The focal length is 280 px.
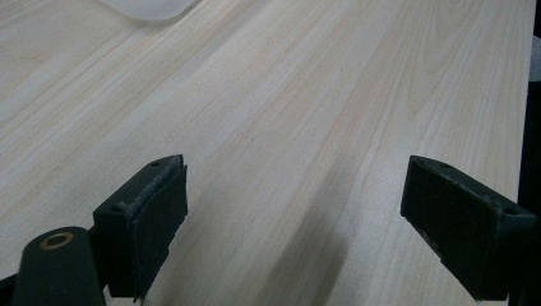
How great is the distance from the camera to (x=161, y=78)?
138 mm

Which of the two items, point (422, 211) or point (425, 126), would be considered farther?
point (425, 126)

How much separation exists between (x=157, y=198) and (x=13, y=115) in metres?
0.094

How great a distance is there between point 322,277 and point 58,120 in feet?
0.429

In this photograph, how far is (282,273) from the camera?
0.365 ft

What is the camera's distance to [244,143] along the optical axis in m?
0.132

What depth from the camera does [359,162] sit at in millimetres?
140

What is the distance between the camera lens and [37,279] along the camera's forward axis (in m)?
0.049

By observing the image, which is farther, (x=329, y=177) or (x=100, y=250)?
(x=329, y=177)

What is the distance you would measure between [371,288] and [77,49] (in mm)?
176

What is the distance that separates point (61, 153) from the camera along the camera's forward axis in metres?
0.113

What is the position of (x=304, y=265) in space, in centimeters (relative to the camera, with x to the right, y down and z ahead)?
(1.4, 4.7, 11.4)

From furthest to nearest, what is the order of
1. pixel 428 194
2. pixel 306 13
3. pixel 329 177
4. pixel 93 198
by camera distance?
pixel 306 13 > pixel 329 177 > pixel 93 198 > pixel 428 194

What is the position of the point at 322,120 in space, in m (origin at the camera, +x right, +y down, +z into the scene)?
(0.027, -0.017, 0.147)

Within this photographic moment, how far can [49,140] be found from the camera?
0.375 ft

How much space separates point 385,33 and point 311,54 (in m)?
0.063

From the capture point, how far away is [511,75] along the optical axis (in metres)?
0.197
